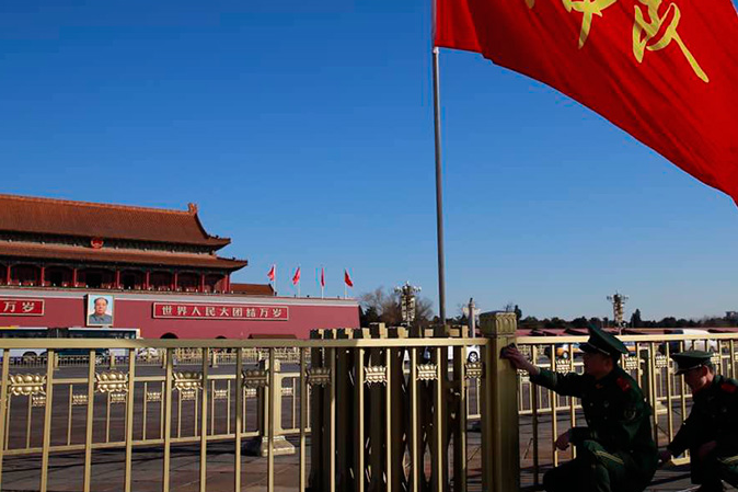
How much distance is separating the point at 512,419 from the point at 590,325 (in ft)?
2.18

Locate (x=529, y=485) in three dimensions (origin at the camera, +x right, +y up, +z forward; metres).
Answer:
(1.13, -1.68, 4.80)

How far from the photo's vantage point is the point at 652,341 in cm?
484

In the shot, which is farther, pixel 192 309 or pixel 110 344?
pixel 192 309

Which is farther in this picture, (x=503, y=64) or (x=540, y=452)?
(x=540, y=452)

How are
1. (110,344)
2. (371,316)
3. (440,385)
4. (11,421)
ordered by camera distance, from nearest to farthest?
(110,344), (440,385), (11,421), (371,316)

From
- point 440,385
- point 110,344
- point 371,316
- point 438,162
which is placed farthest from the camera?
point 371,316

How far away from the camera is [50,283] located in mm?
42158

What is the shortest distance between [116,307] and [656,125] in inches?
1522

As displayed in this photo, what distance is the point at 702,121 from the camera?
4.72 meters

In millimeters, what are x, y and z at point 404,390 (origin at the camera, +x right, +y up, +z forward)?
(206, -809, 3890)

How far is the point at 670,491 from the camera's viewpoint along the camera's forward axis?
14.5 feet

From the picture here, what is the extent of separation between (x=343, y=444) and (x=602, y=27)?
331 cm

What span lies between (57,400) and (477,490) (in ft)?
40.4

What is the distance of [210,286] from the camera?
46865 mm

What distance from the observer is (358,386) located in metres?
3.46

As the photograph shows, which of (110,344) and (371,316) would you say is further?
(371,316)

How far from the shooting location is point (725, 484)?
4.46 meters

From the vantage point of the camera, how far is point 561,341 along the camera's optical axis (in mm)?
4420

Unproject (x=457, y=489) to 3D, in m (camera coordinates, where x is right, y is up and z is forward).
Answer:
(0.48, -1.31, 3.72)

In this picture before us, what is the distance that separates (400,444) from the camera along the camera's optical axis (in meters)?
3.84

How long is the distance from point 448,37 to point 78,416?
9.53 meters

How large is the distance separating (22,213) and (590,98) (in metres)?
44.6
